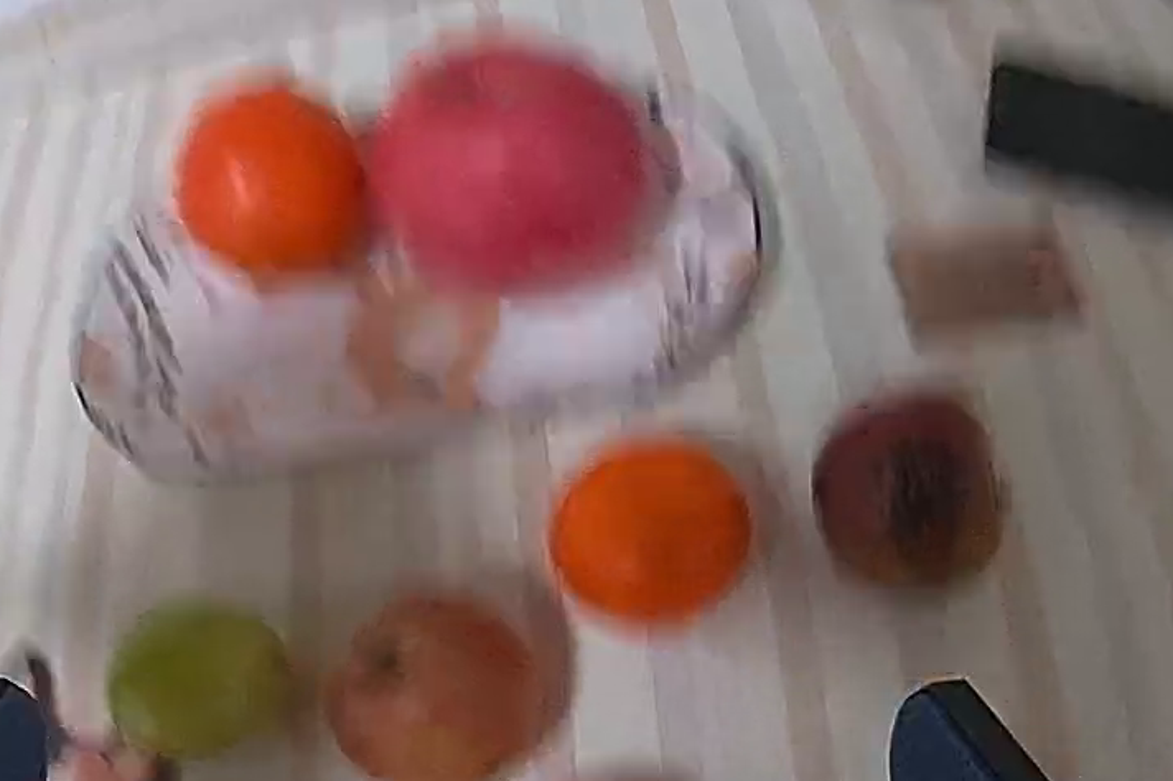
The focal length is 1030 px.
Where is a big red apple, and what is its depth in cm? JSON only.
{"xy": [514, 170], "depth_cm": 33.0}
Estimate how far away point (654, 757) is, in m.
0.310
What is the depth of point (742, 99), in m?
0.426
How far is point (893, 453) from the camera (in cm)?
27.9
